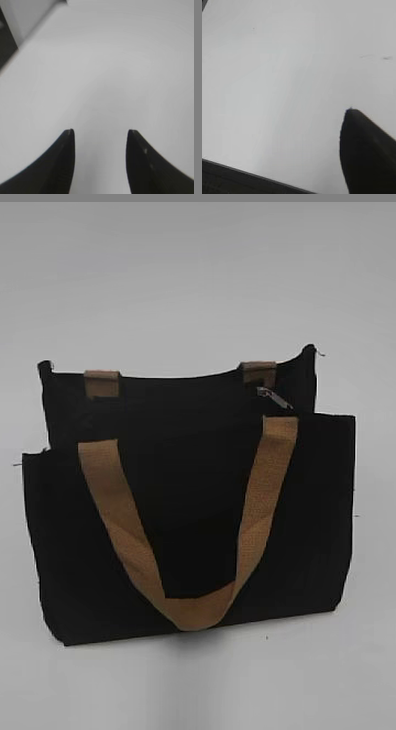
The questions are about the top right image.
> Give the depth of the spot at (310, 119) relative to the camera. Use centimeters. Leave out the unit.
35.9
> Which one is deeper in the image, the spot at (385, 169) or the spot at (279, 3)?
spot at (279, 3)
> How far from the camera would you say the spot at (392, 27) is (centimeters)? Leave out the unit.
41.4
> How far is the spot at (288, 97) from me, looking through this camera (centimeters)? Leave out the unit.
36.6
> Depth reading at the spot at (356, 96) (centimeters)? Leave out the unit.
37.5
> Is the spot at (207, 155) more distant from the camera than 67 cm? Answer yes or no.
No.
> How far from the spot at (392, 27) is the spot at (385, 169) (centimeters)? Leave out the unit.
36.0
